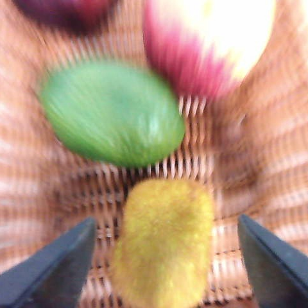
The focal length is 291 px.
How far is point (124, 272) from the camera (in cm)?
14.6
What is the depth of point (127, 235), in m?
0.146
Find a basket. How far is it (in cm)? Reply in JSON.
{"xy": [291, 180], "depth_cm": 17.2}
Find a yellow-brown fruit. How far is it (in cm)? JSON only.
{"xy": [162, 244], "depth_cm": 14.0}
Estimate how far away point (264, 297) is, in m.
0.097
